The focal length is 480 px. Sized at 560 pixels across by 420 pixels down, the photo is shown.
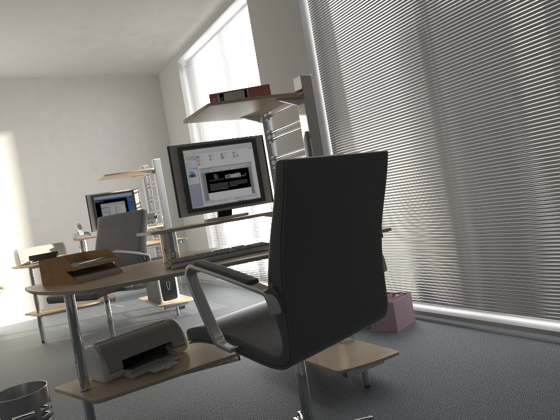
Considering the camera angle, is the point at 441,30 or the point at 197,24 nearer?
the point at 441,30

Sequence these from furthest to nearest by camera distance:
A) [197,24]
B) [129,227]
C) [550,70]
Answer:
[197,24], [129,227], [550,70]

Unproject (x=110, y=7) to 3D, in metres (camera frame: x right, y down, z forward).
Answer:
(-1.60, -1.91, 4.56)

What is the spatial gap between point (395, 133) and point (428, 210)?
22.4 inches

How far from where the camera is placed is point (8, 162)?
5.94m

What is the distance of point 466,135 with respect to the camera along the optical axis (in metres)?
2.81

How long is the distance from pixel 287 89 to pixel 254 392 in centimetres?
262

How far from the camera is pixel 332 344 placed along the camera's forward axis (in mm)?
1504

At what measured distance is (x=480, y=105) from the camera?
269cm

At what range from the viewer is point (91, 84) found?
649cm

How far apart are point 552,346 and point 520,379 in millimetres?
439

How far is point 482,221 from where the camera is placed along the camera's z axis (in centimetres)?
281

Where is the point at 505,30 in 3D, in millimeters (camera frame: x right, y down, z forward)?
(1163, -929, 2507)

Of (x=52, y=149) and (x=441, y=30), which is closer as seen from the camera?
(x=441, y=30)

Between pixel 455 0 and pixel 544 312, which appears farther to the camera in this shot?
pixel 455 0

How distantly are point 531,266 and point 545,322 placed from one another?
319mm

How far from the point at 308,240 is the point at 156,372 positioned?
115cm

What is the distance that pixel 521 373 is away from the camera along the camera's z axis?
2155 millimetres

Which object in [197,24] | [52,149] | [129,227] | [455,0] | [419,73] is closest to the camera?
[455,0]

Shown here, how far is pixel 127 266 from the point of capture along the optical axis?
2.49m

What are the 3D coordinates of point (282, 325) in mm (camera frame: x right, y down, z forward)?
(7, 327, 1377)

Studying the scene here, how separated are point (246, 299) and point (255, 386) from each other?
93.2 inches

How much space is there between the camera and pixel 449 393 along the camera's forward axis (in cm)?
208
